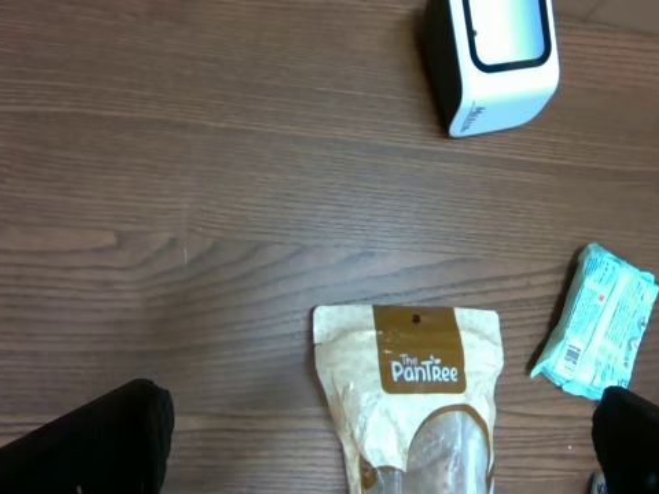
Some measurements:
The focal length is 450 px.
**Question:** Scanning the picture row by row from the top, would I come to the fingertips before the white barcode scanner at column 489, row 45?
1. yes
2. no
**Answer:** 2.

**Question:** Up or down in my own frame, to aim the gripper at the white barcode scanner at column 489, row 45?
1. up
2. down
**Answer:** 1.

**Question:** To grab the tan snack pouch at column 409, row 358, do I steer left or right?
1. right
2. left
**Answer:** 1.

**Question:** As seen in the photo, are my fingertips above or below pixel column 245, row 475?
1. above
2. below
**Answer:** 1.

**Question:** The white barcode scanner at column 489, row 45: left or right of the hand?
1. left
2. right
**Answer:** 2.

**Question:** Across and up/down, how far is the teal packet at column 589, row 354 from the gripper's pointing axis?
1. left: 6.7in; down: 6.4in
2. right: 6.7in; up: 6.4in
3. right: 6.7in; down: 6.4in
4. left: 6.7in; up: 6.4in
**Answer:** 3.

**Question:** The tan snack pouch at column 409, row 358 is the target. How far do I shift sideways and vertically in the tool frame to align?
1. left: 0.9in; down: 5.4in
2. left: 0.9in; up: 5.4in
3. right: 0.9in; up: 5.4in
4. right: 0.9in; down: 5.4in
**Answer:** 4.

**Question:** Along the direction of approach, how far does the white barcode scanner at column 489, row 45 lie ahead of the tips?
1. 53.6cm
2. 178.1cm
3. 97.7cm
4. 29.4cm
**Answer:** 4.

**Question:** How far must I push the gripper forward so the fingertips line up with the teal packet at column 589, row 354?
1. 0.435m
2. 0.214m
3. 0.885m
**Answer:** 2.

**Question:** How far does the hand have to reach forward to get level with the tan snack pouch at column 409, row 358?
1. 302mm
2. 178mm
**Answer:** 2.

